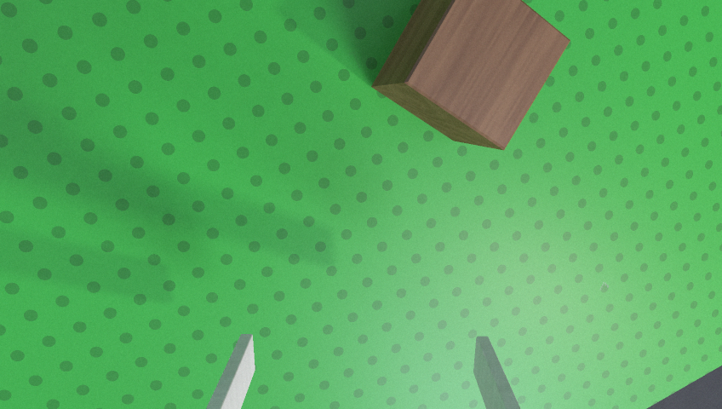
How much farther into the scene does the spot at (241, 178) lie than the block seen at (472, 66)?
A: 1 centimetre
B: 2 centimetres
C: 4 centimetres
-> B
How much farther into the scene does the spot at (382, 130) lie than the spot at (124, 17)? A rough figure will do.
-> 2 centimetres
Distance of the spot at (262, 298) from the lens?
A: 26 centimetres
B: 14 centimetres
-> B
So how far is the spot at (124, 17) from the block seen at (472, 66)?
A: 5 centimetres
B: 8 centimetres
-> B
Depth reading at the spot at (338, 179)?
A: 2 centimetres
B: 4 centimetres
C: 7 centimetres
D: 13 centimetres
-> D
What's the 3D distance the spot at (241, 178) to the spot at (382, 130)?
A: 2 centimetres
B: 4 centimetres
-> B
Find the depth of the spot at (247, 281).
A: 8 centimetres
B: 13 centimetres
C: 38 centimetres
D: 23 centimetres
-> B
